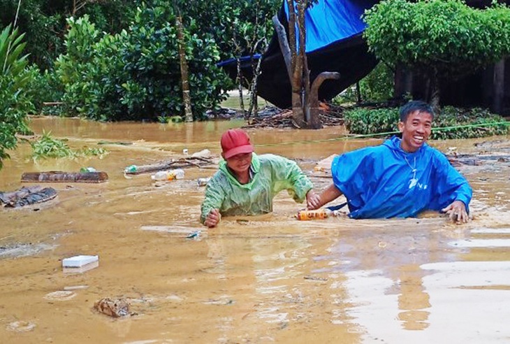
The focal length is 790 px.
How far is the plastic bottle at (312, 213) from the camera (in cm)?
596.1
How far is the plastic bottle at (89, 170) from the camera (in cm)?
929.7
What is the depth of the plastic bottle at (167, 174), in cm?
879.7
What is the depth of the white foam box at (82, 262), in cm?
450.0
